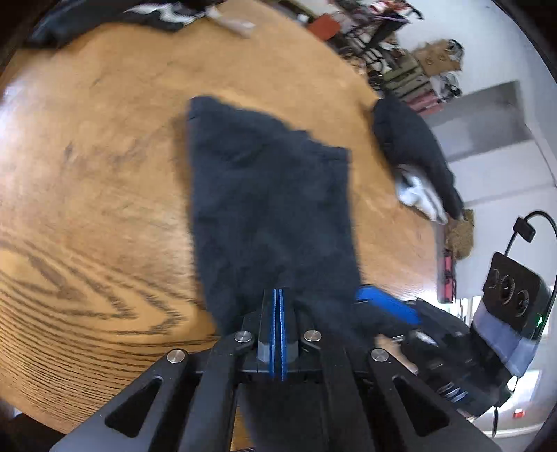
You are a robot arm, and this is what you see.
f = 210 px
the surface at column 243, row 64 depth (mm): 182
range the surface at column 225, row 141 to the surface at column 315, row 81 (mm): 225
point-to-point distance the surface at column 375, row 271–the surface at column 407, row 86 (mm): 2675
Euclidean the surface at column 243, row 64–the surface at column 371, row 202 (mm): 244
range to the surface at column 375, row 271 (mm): 256
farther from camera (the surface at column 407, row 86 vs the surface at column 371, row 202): surface at column 407, row 86
